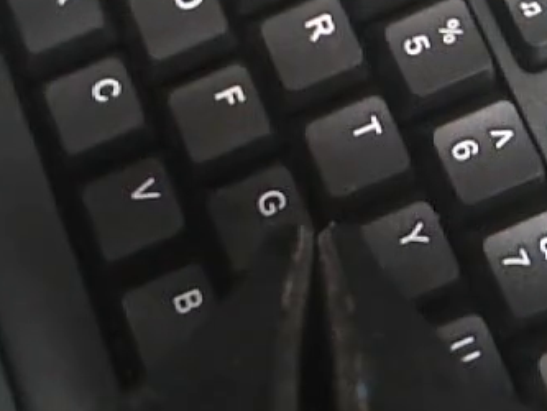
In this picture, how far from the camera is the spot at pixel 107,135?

Estimated at 14 cm.

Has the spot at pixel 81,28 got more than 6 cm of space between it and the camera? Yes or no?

yes

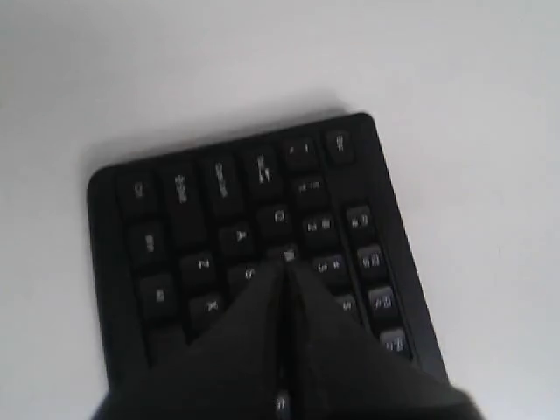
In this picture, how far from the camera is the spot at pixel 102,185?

Estimated at 20 cm.

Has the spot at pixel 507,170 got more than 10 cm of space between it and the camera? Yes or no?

yes

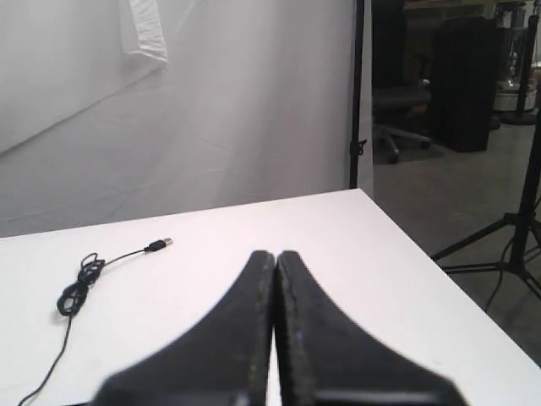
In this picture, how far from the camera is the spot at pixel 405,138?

Estimated at 296 cm.

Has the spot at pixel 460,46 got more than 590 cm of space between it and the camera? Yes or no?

no

